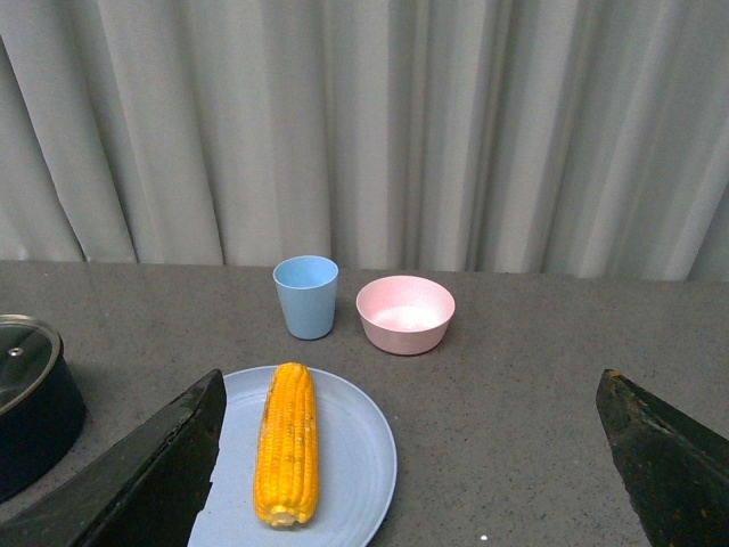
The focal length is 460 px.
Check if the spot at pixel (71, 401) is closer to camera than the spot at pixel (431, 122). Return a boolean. true
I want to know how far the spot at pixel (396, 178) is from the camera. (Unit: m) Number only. 0.663
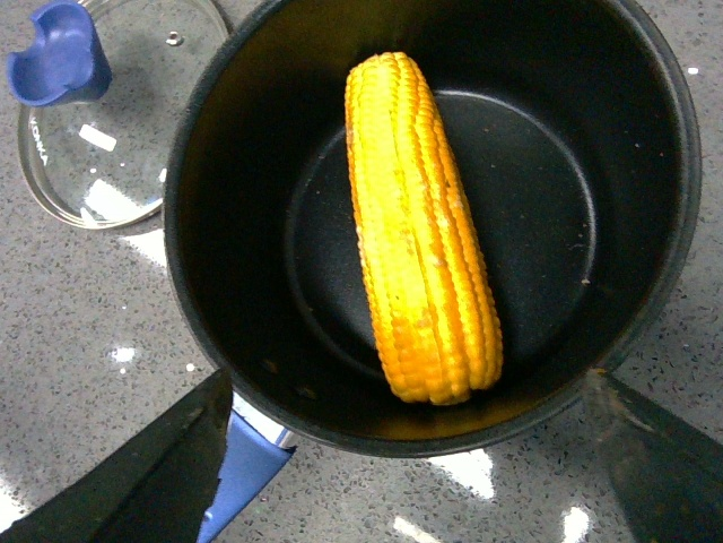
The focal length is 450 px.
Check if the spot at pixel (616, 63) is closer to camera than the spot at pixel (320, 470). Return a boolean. true
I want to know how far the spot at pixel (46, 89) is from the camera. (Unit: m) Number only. 0.243
